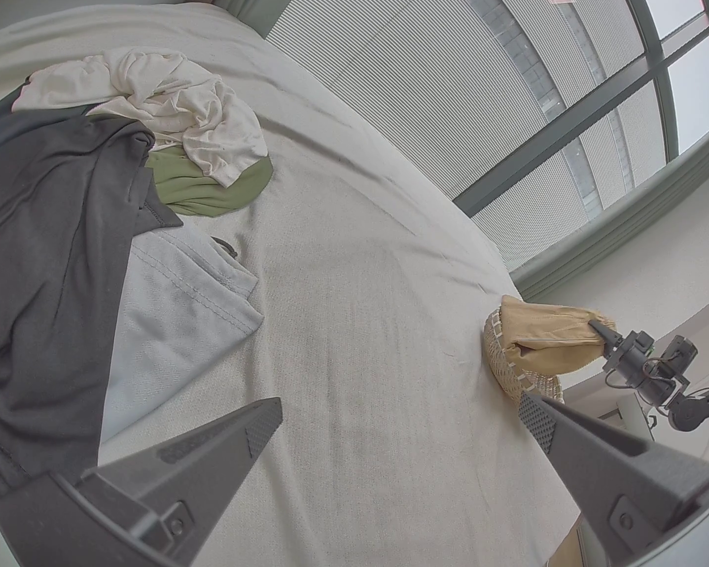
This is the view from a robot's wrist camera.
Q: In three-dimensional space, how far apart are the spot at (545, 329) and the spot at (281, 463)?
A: Around 19in.
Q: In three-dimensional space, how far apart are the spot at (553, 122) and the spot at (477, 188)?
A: Around 24in.
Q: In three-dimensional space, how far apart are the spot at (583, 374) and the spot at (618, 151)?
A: Around 61in.
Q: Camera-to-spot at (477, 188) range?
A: Looks like 52in.
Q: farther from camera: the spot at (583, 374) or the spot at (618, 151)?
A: The more distant is the spot at (583, 374).
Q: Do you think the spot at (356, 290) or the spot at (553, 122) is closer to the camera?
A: Should be the spot at (356, 290).
